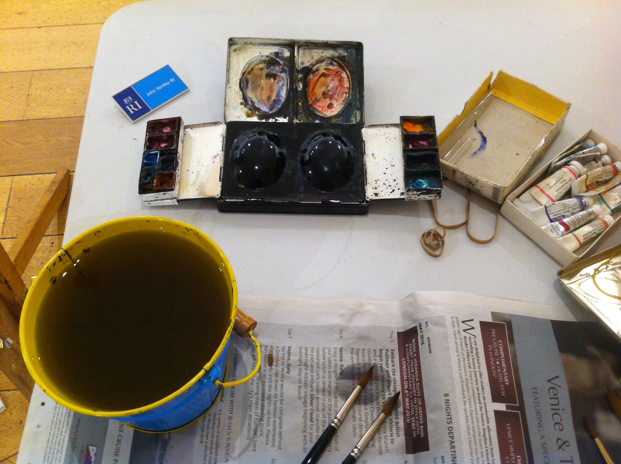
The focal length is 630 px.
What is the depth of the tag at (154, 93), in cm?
72.1
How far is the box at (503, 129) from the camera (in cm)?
66.0
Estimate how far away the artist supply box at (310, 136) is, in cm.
66.6
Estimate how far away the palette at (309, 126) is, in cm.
66.6
